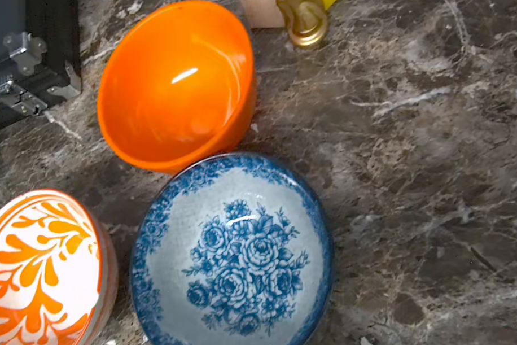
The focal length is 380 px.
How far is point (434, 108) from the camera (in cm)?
24.4
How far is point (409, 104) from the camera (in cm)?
25.0
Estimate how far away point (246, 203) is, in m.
0.248
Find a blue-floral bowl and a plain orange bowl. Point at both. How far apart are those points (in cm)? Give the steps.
Blue-floral bowl: pixel (232, 250), depth ≈ 25.5 cm
Plain orange bowl: pixel (179, 81), depth ≈ 28.2 cm
Difference across the image ≈ 12.2 cm
Depth difference = 28.2 − 25.5 = 2.7 cm
Distance = √(difference across the image² + depth difference²) = √(12.2² + 2.7²) = 12.5 cm
